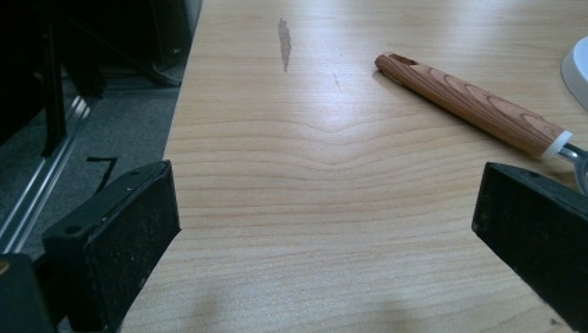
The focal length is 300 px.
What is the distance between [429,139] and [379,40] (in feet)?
0.399

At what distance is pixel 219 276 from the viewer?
118 millimetres

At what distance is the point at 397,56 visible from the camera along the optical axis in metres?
0.214

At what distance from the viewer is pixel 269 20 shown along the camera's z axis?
0.273 m

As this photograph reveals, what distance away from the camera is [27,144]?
3.442ft

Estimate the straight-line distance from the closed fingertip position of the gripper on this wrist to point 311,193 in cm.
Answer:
3.6

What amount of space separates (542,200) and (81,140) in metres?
1.300

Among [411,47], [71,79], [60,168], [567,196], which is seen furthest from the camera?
[71,79]

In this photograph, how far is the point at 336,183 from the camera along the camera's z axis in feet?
0.493

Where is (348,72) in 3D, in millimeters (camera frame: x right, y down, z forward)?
(40, -69, 220)

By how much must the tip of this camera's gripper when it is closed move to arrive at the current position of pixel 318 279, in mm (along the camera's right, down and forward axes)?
(0, 42, 7)

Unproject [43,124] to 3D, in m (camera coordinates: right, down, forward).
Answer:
(-0.941, -0.160, 1.121)

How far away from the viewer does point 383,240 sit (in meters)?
0.131

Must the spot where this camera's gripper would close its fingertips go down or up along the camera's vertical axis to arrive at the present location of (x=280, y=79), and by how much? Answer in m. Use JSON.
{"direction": "up", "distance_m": 0.063}

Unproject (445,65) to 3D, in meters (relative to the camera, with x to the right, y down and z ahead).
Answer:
(0.118, -0.079, 0.233)

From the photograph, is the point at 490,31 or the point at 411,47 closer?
the point at 411,47

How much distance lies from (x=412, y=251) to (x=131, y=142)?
1.150 metres

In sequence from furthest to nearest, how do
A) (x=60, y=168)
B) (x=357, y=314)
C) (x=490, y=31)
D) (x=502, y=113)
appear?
(x=60, y=168) > (x=490, y=31) > (x=502, y=113) > (x=357, y=314)

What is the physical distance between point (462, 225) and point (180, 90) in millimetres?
180

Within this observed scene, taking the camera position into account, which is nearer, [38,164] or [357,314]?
[357,314]

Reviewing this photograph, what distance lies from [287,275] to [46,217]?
1039 millimetres

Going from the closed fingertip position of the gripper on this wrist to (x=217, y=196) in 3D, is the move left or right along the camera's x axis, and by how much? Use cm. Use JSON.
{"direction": "left", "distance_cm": 4.6}

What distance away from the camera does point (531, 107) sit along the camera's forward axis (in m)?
0.202

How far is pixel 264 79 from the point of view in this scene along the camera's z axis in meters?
0.209

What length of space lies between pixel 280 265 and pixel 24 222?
3.497 ft

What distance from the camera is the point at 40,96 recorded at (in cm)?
109.7
